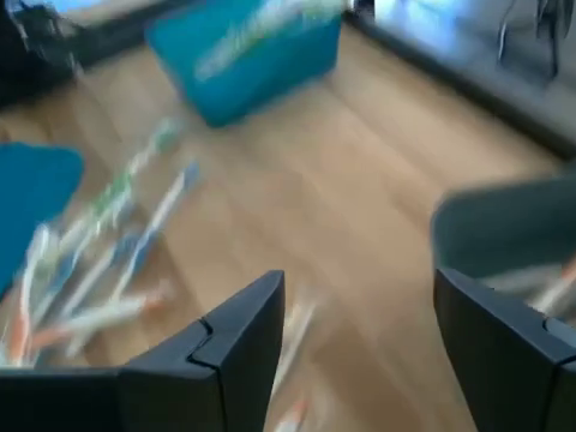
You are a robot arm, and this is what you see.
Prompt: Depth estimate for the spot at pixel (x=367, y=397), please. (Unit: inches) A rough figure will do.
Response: The spot at pixel (x=367, y=397) sits about 10 inches away.

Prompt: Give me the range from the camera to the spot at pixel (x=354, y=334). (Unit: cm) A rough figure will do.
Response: 27 centimeters or so.

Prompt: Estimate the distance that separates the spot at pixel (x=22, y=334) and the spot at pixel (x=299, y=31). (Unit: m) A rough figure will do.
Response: About 0.34 meters.

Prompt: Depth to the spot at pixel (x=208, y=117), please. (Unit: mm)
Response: The camera is 407 millimeters from the spot at pixel (x=208, y=117).

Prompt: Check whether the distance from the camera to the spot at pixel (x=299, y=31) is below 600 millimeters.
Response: yes

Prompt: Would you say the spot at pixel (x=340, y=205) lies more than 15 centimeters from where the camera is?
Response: yes

